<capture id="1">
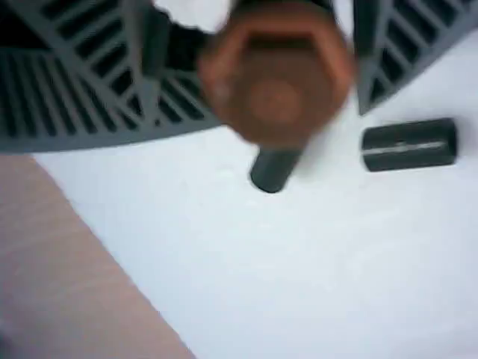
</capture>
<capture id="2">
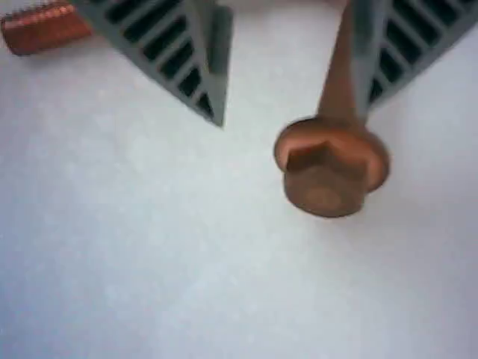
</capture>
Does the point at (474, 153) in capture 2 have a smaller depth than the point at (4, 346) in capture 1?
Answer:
yes
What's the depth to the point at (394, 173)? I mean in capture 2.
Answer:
roughly 162 mm
